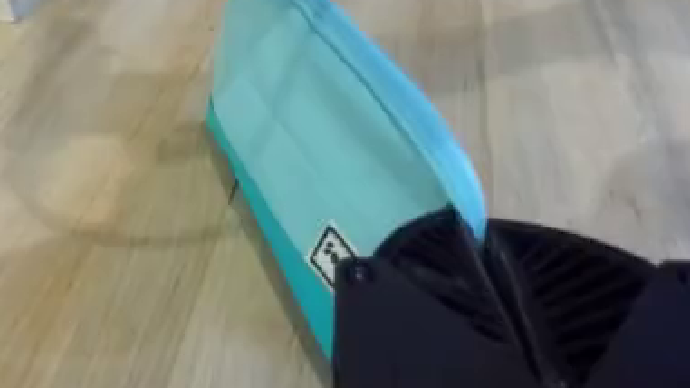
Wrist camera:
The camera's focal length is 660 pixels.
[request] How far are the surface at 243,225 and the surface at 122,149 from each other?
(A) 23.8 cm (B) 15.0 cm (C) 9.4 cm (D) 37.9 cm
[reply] C
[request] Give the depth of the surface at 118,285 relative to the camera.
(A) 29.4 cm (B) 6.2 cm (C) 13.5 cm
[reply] A
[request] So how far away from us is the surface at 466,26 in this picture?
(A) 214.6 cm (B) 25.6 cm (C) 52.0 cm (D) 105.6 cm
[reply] C
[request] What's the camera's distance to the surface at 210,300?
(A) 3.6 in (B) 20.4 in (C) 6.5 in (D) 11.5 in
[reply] D
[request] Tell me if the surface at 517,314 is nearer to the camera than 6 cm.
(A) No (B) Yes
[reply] A
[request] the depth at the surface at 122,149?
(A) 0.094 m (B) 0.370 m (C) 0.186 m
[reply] B
